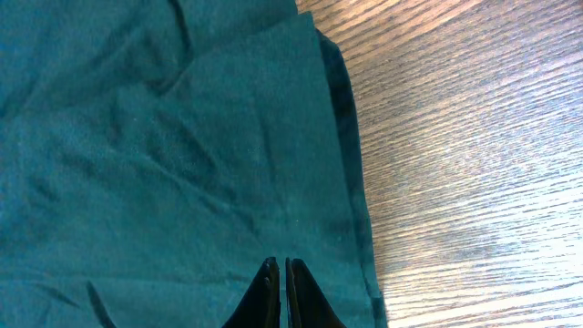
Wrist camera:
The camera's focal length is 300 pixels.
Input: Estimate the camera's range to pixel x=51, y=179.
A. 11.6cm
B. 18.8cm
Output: B
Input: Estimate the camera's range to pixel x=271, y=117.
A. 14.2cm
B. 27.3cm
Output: A
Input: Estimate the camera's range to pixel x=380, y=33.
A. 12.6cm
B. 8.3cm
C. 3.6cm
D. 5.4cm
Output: A
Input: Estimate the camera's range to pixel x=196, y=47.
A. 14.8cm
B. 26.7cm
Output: A
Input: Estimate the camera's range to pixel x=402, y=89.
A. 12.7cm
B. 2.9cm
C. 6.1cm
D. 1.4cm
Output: A
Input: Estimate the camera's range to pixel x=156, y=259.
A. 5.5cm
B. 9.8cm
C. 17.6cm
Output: C
